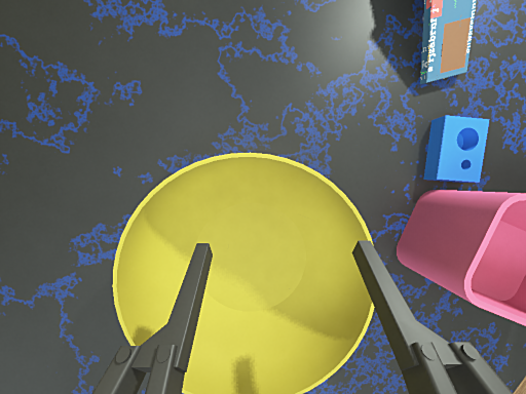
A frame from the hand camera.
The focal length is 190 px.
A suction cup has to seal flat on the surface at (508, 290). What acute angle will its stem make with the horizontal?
90 deg
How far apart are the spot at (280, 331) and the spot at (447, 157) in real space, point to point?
0.23 meters
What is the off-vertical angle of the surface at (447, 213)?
0 deg
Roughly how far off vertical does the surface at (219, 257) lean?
90 deg
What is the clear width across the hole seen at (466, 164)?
0.01 meters
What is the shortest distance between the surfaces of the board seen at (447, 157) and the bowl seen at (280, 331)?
0.11 meters
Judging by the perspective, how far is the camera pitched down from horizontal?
85 deg
